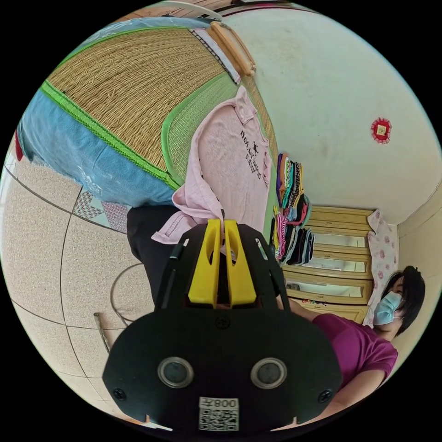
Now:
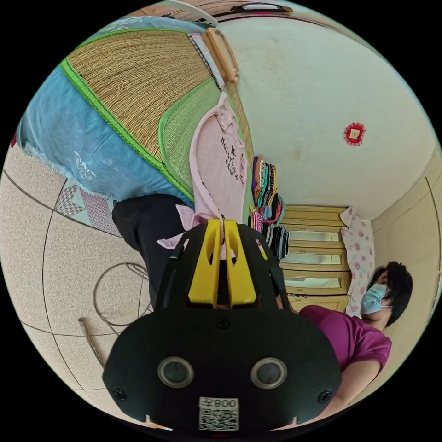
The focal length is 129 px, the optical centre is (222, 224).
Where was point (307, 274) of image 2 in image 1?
[329, 280]
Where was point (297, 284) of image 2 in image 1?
[317, 290]
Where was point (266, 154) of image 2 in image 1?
[291, 151]
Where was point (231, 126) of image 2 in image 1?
[253, 122]
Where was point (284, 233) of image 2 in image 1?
[309, 236]
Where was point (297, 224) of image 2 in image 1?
[323, 227]
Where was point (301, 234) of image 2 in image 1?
[326, 237]
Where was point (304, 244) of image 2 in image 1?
[329, 249]
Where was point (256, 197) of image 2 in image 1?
[281, 198]
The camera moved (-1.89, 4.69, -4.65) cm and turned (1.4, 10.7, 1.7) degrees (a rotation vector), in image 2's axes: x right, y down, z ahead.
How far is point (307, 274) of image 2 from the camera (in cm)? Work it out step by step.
In image 1: (329, 280)
Lens distortion: too large to triangulate
Depth ≈ 208.1 cm
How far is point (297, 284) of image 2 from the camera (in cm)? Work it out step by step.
In image 1: (317, 290)
Lens distortion: too large to triangulate
Depth ≈ 212.7 cm
